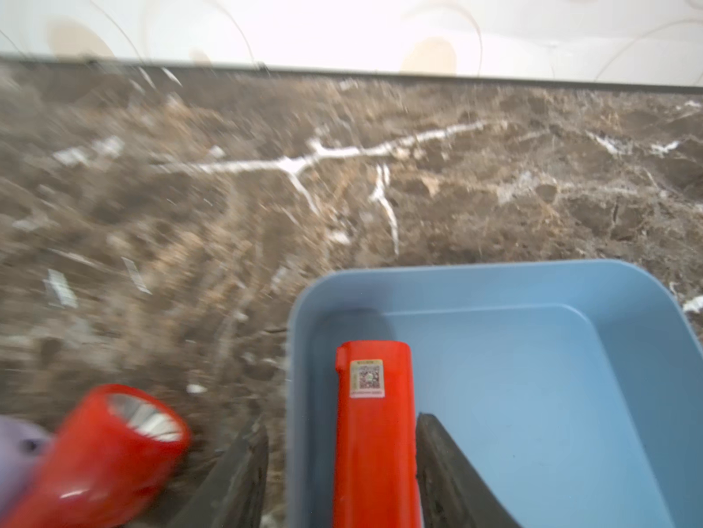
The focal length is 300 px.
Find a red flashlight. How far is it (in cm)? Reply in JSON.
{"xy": [121, 443], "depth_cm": 11.1}
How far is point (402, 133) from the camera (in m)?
0.24
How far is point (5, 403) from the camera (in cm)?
15.2
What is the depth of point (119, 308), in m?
0.17
